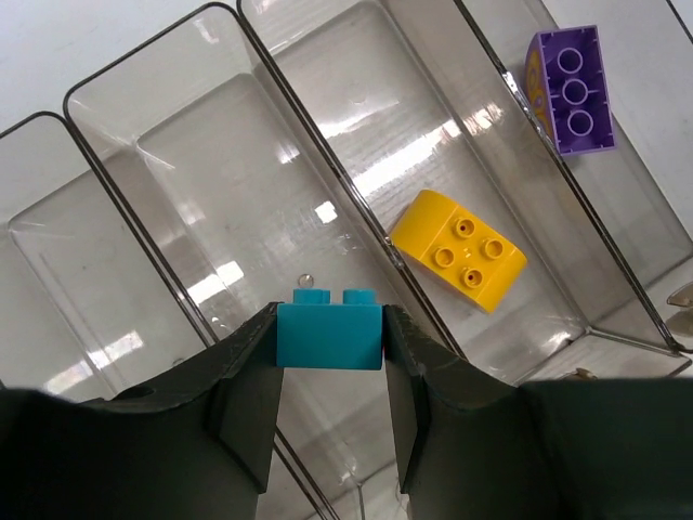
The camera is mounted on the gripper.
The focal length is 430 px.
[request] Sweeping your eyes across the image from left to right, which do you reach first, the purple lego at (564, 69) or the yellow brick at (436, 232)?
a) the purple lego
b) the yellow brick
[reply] b)
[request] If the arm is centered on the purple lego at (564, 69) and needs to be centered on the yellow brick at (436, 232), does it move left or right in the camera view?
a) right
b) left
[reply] b)
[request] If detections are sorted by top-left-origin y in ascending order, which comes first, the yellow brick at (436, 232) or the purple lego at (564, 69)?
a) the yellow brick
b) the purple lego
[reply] b)
